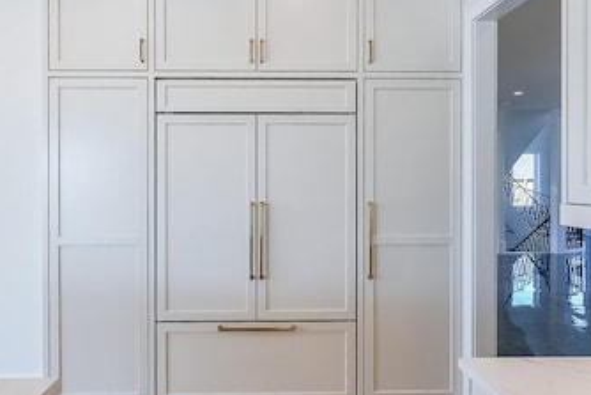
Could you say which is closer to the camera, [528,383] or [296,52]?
[528,383]

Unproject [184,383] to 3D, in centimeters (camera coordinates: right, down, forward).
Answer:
(-62, 104, 271)

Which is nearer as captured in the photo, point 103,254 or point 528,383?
point 528,383

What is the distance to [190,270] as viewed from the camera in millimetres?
2690

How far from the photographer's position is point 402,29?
275 centimetres

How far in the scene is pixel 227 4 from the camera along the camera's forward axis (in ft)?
8.79

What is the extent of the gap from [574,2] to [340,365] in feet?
6.92

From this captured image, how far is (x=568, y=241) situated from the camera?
8.40 metres

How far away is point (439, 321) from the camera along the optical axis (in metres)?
2.79

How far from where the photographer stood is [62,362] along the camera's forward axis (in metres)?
2.66

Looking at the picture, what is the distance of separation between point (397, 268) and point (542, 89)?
519 centimetres

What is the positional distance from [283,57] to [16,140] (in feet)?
5.25

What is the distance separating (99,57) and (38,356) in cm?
175

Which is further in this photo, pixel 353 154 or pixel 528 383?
pixel 353 154

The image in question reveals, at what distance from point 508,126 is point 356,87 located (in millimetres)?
6804

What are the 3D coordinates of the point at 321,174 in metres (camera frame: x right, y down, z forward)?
(0.14, -0.13, 2.72)

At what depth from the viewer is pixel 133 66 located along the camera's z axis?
8.67ft

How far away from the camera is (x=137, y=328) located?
105 inches

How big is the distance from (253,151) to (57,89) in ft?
3.72

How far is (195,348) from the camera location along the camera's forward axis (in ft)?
8.89

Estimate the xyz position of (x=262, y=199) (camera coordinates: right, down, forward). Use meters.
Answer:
(-0.19, 0.01, 2.70)
